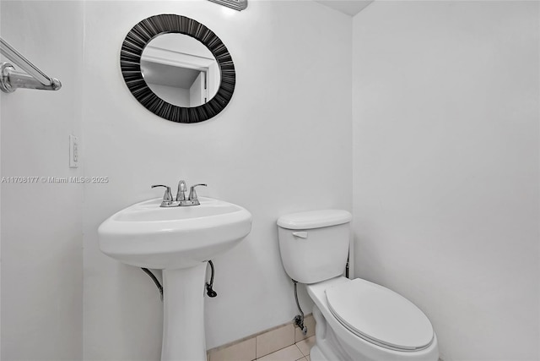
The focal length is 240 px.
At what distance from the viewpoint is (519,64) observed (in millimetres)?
913

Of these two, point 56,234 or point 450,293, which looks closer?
point 56,234

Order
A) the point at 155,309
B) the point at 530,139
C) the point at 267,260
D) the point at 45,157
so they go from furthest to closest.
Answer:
the point at 267,260 → the point at 155,309 → the point at 530,139 → the point at 45,157

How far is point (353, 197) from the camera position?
1616 millimetres

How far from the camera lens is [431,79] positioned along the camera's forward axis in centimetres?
118

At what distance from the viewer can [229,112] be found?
1.22 meters

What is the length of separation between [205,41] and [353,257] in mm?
1551

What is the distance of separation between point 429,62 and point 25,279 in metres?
1.73

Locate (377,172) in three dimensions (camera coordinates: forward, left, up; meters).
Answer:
(1.46, -0.66, 0.05)

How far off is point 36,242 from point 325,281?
47.3 inches

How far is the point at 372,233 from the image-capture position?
1.49 metres

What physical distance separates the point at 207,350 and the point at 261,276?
0.44 m

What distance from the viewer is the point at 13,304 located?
1.73ft

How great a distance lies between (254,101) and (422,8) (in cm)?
98

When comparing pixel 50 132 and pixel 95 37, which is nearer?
pixel 50 132

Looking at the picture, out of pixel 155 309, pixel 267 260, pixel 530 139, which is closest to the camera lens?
pixel 530 139

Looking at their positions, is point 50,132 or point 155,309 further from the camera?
point 155,309

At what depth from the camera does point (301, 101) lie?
4.65ft

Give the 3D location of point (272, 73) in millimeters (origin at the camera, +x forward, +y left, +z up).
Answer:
(1332, -17, 602)

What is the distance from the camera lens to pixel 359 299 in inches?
42.6

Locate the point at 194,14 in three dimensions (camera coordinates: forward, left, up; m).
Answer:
(1.14, 0.36, 0.79)

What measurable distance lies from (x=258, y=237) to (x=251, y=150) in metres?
0.48

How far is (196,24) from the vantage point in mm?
1125
